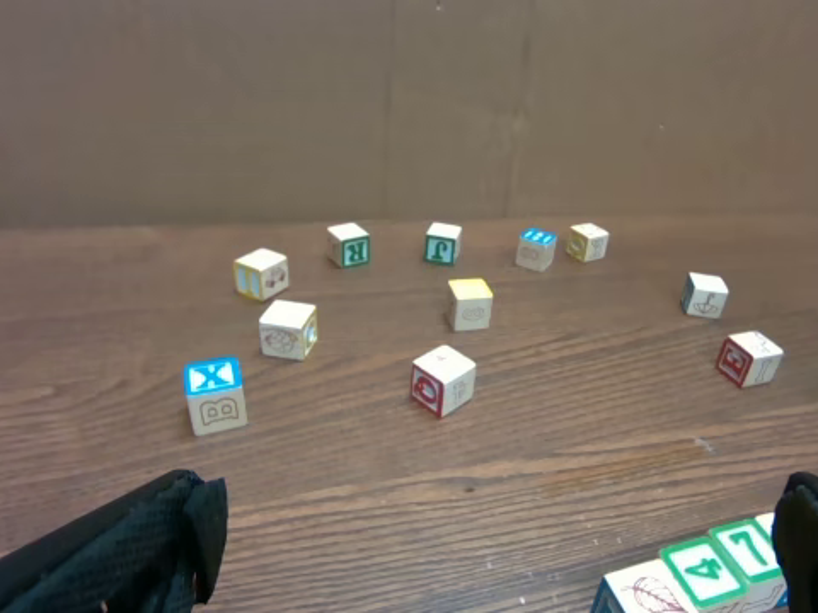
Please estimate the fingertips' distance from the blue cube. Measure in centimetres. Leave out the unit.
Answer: 26.9
